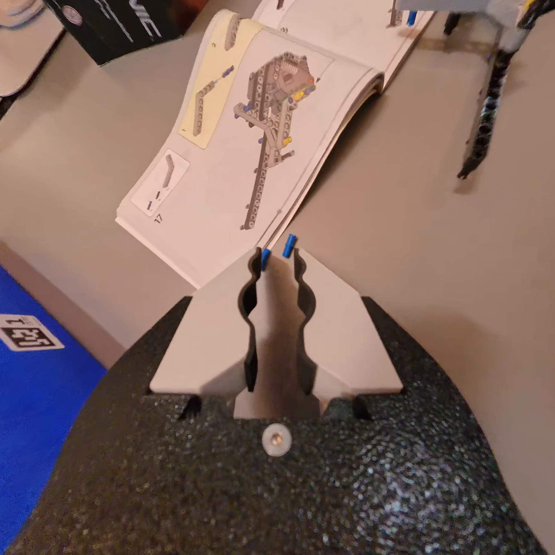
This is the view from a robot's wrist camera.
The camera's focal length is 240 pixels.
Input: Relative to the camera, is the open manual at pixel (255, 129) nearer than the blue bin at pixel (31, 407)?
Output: No
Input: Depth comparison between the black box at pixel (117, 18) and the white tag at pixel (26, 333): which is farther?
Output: The black box
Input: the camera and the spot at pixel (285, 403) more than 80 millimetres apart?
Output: Yes
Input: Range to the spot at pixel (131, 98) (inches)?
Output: Roughly 8.5 inches
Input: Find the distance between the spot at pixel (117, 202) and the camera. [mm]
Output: Roughly 201 millimetres
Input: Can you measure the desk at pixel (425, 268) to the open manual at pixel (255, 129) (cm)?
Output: Roughly 14.5 centimetres
